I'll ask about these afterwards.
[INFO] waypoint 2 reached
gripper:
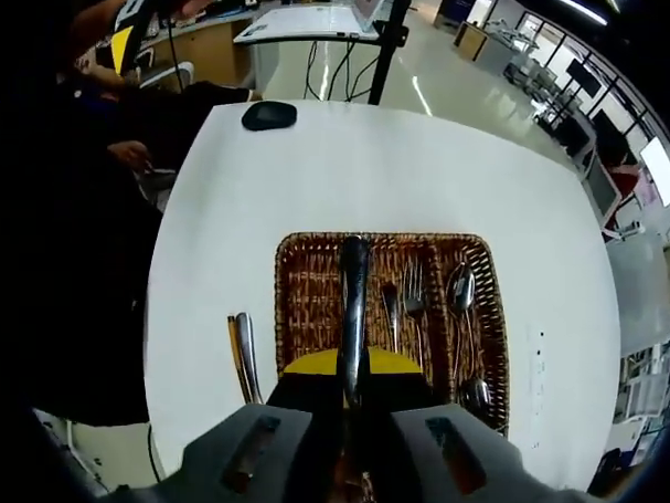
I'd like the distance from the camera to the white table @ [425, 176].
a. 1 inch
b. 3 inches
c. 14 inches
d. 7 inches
c
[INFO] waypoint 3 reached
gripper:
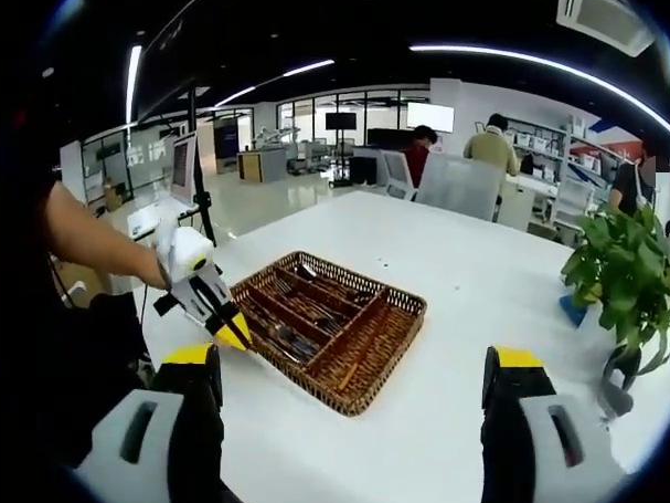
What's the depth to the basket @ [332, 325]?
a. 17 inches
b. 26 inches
a
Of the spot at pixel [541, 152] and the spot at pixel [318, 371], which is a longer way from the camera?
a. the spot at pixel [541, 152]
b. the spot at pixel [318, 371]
a
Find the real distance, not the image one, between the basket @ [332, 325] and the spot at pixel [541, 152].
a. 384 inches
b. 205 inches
b
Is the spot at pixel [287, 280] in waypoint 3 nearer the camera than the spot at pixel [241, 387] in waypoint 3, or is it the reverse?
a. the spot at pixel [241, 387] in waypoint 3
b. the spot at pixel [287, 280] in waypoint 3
a
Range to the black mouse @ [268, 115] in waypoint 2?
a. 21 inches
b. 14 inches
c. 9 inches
b
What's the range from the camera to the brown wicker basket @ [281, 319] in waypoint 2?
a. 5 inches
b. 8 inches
b
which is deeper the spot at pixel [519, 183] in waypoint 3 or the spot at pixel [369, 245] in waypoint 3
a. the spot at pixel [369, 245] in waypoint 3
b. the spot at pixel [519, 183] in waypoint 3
b
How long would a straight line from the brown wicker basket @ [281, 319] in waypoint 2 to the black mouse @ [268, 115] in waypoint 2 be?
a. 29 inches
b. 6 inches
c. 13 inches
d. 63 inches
c
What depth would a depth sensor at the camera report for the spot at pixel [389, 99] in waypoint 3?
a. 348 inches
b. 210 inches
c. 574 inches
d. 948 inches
b
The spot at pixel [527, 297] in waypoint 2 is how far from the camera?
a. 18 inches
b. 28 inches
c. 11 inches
c
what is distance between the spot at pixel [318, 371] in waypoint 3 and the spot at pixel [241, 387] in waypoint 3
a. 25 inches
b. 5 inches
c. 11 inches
b
